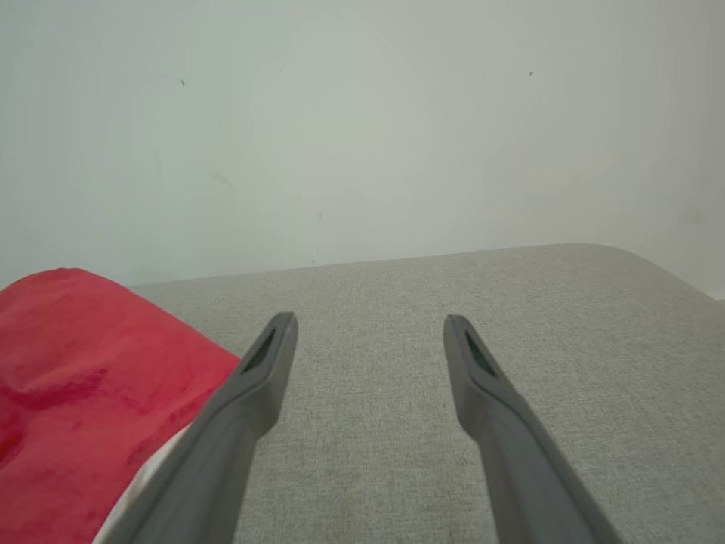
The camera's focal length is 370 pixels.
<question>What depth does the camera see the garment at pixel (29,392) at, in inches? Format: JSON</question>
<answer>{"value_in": 8.1}</answer>
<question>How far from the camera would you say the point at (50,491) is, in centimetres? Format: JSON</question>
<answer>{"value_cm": 17.3}</answer>
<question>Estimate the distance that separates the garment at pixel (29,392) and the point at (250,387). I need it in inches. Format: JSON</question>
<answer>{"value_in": 8.2}</answer>
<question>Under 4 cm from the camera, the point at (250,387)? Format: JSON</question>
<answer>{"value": false}</answer>
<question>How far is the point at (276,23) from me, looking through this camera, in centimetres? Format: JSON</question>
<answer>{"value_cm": 55.5}</answer>
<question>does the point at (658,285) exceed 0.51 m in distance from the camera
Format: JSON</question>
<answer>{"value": false}</answer>
